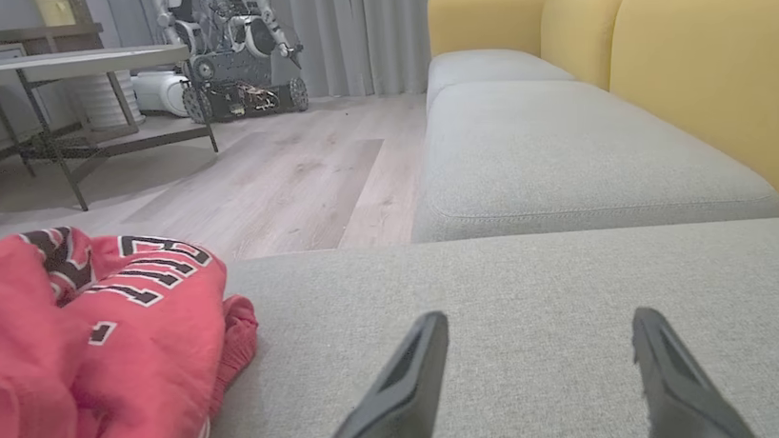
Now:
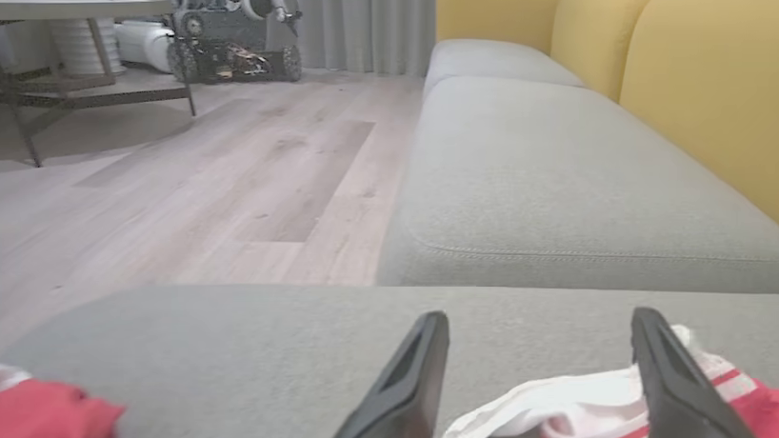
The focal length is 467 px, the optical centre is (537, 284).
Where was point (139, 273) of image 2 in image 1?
hidden
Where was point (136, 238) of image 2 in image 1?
hidden
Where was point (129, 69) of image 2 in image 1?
[148, 117]
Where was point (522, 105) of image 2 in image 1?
[519, 100]
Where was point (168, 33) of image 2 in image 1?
[181, 80]
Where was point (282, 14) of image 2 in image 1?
[285, 50]
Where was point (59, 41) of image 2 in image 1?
[83, 98]
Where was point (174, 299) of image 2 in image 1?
[267, 260]
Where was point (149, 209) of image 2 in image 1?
[193, 235]
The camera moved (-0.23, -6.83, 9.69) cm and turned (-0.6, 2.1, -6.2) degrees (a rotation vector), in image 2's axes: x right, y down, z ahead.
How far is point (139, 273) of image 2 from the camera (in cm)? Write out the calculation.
Match in image 1: hidden, so can't triangulate
Estimated depth ~ 95.6 cm
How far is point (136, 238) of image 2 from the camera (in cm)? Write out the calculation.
Match in image 1: hidden, so can't triangulate
Estimated depth ~ 107.9 cm
